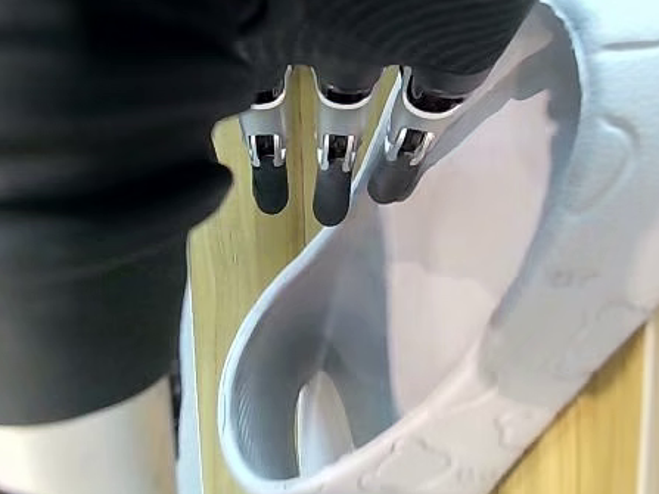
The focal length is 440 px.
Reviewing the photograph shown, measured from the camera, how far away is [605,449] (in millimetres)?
127

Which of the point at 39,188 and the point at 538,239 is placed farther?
the point at 538,239

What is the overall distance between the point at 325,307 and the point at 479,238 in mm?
73

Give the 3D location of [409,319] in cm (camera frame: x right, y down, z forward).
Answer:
(3.1, 2.8, 17.9)

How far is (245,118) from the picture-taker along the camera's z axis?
126 mm

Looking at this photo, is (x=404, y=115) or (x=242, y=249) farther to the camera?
(x=242, y=249)

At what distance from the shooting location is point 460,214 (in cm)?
15.6

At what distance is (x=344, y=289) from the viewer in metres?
0.190

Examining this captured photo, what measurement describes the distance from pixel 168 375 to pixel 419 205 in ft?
0.405

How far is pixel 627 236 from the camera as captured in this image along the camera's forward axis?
0.110m

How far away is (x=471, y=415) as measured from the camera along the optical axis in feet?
0.426

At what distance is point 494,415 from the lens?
0.428ft

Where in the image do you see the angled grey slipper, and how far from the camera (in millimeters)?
(544, 295), 118 millimeters

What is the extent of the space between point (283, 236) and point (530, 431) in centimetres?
18.7

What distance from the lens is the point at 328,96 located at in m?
0.121

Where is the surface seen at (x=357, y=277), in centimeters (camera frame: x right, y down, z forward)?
(1.1, 1.3, 18.6)

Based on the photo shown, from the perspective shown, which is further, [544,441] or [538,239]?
[544,441]

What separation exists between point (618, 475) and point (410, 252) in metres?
0.088
